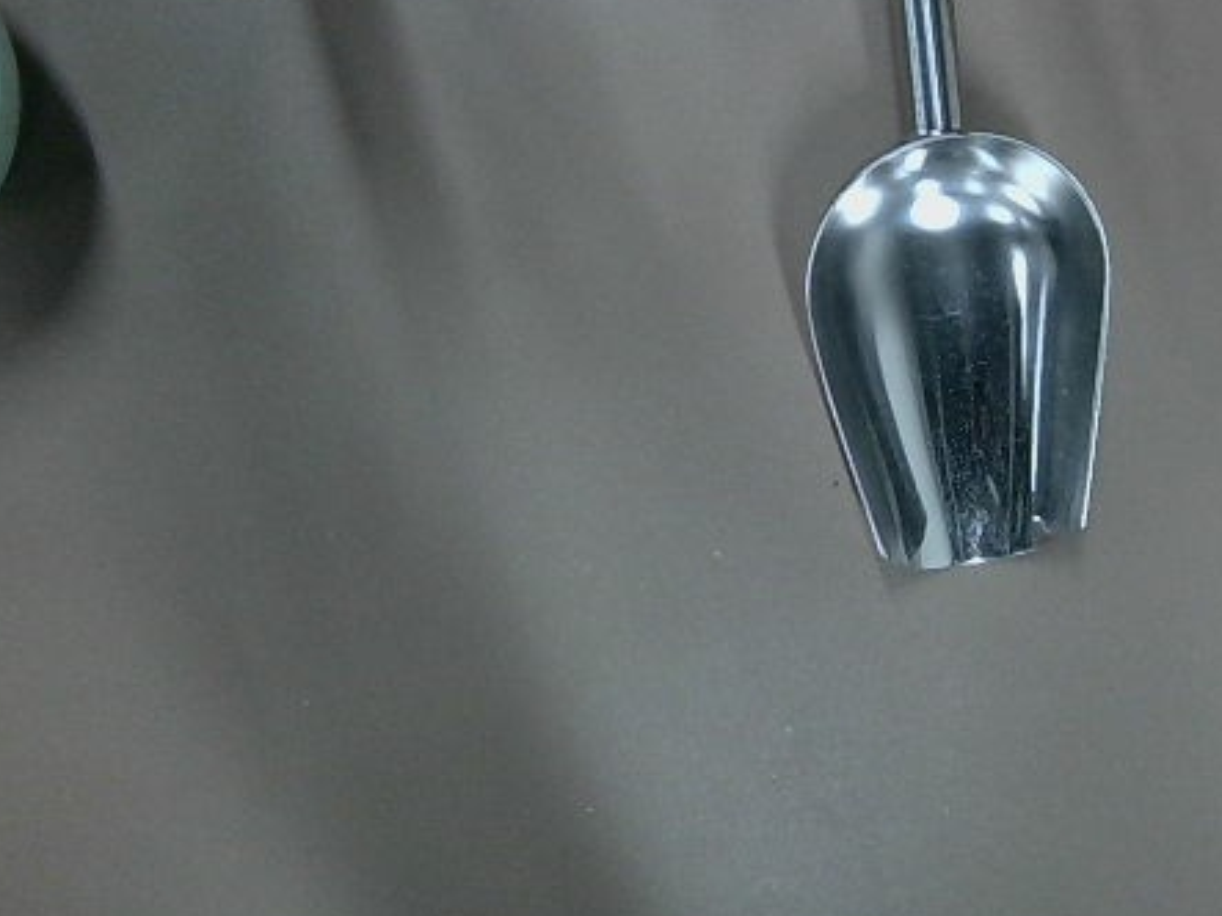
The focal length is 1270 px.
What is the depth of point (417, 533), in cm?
41.5
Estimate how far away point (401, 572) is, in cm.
41.4
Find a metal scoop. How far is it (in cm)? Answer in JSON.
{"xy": [955, 269], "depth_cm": 40.4}
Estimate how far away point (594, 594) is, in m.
0.421
